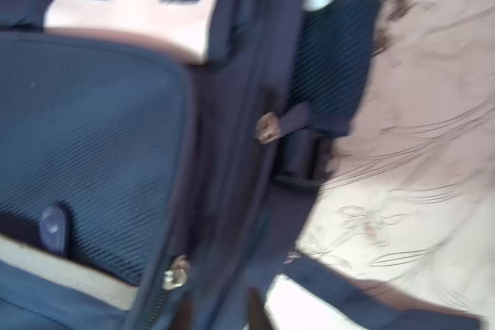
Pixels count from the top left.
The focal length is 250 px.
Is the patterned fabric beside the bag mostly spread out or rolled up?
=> Spread out
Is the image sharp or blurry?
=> Blurry
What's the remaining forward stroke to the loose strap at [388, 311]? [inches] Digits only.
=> 2.4
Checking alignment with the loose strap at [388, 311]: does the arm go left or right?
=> right
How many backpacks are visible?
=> One
